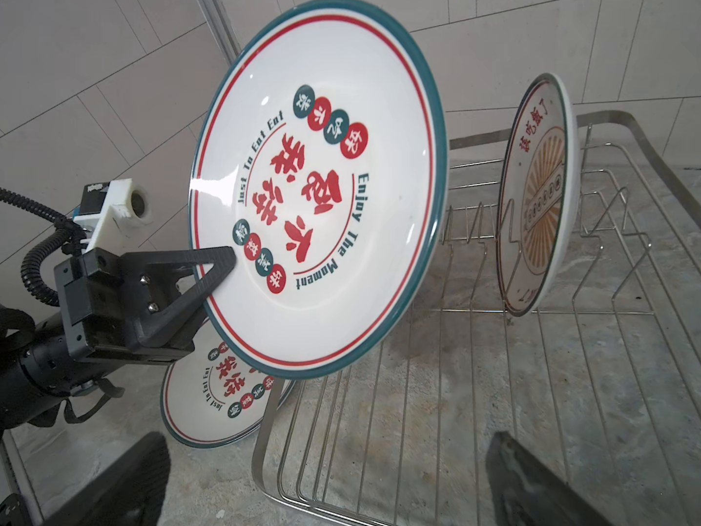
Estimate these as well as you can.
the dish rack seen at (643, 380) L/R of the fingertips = Right
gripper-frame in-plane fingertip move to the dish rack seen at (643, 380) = 28.2 cm to the right, 12.1 cm down
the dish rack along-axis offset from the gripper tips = 14.4 cm
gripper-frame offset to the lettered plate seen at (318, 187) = 0.2 cm to the right, 3.7 cm up, 13.4 cm forward
